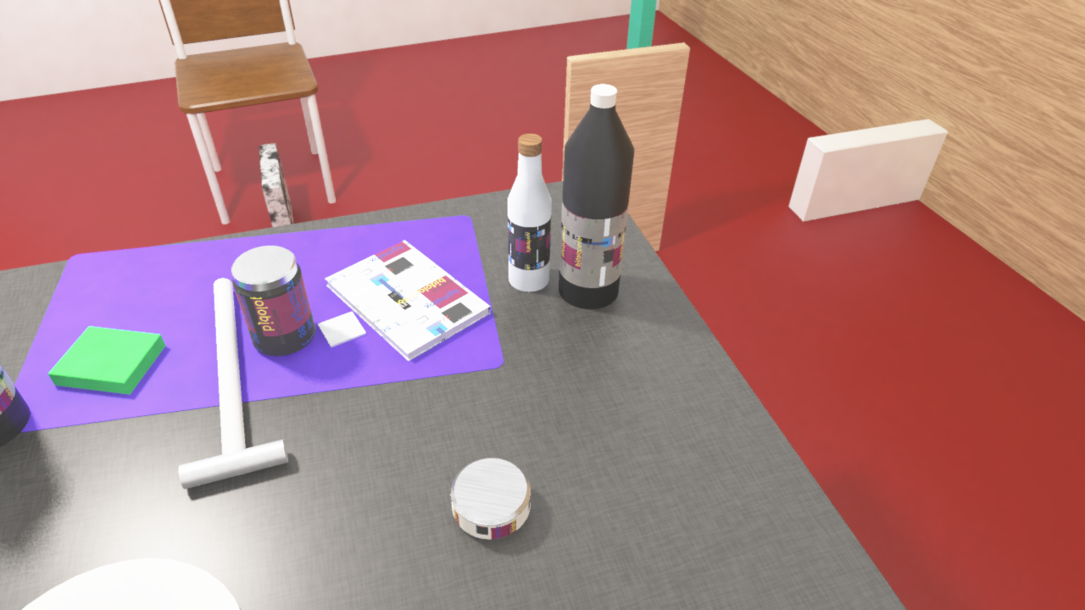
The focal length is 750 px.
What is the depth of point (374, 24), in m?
3.772
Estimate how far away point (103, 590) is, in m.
0.727
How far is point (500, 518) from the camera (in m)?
0.768
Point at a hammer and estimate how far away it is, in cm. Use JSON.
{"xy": [230, 408], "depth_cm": 88.0}
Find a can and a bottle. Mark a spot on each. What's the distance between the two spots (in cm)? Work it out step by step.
Can: pixel (491, 498), depth: about 78.5 cm
Bottle: pixel (595, 204), depth: about 94.4 cm
Difference in the image plane: about 35.1 cm
Depth difference = 94.4 - 78.5 = 15.9 cm
Distance = sqrt(difference in the image plane^2 + depth difference^2) = sqrt(35.1^2 + 15.9^2) = 38.5 cm
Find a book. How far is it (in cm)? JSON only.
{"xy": [408, 299], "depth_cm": 104.8}
